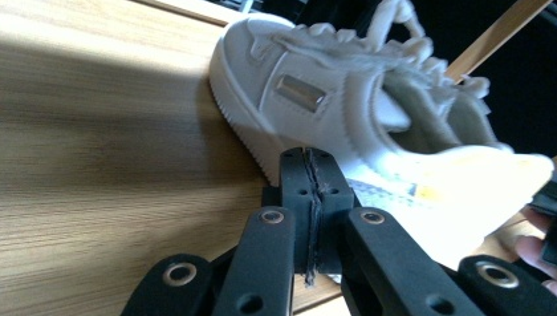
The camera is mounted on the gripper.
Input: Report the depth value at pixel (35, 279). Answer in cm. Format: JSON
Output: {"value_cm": 7.5}
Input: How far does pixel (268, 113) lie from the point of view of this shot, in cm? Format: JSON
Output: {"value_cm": 12.0}
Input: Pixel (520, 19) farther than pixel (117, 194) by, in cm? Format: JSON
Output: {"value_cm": 16.8}
